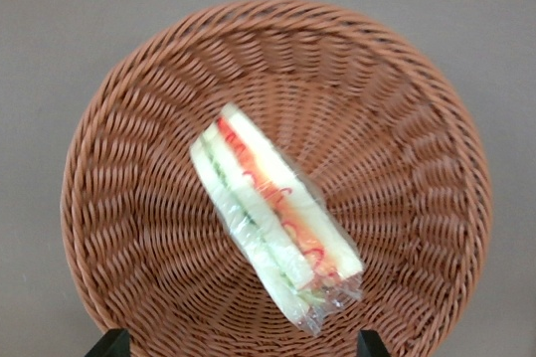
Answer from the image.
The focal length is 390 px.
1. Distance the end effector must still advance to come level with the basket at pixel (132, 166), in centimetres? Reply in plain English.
The forward offset of the basket at pixel (132, 166) from the gripper's fingertips along the tool axis is 13.8 cm.
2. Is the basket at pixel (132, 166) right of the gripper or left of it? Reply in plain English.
For alignment with the basket at pixel (132, 166), the direction of travel is left.
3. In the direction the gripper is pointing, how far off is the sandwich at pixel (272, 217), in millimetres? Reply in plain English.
The axial distance from the jaws to the sandwich at pixel (272, 217) is 59 mm.
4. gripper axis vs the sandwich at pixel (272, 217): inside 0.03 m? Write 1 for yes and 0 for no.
0
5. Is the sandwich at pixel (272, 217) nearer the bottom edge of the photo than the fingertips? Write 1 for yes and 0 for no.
0.
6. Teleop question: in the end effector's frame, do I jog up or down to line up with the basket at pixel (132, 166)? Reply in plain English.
To aim directly at the basket at pixel (132, 166), the end effector must shift, in its own frame, up.
